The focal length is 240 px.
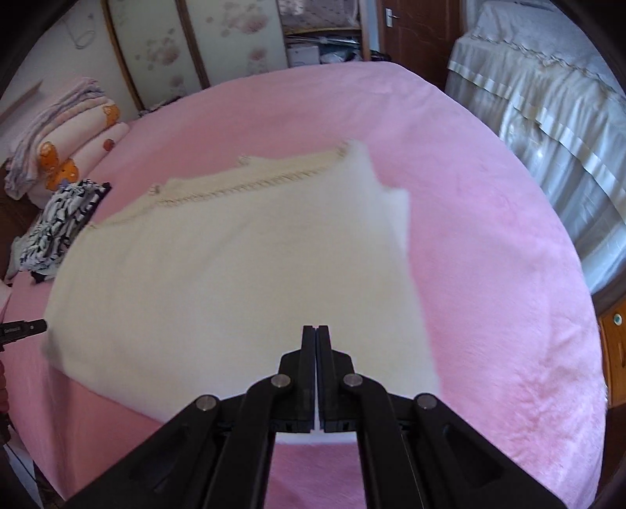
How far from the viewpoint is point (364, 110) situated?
41.6 cm

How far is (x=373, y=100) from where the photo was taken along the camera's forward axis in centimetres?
45.0

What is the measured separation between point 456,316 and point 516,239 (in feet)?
0.457

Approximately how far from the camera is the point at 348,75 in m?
0.662

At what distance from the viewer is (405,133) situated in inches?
13.37

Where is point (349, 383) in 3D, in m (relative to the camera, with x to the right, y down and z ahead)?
(0.012, 0.039, 0.075)

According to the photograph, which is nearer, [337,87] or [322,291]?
[322,291]

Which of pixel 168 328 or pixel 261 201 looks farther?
pixel 261 201

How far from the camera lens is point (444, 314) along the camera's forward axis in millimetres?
179

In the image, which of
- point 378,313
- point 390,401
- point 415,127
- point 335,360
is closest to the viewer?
point 390,401

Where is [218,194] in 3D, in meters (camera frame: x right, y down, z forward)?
(-0.125, -0.098, 0.285)

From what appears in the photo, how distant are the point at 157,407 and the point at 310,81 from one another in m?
0.951

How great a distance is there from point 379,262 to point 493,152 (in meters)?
0.331

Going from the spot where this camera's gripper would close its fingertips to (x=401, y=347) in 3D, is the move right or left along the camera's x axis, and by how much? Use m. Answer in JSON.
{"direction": "right", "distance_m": 0.060}

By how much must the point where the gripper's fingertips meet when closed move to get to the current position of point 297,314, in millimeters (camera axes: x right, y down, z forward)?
(-14, -3, 50)

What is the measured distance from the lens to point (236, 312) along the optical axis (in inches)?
7.39

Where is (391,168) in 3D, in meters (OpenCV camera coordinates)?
(0.103, -0.136, 0.289)

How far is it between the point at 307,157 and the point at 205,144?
304 mm

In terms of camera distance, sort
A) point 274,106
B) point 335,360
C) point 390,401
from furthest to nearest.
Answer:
point 274,106 > point 335,360 > point 390,401

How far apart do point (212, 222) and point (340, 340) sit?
195mm

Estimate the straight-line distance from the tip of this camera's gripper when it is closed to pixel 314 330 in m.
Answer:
0.018

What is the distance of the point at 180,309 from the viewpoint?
0.647ft

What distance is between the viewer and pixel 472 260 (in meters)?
0.200

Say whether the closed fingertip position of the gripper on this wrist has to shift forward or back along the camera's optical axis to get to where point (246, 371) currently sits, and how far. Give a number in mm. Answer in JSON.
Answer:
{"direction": "forward", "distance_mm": 29}

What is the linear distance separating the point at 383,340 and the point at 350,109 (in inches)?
18.84

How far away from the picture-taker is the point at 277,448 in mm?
137

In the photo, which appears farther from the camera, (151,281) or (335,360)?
(151,281)
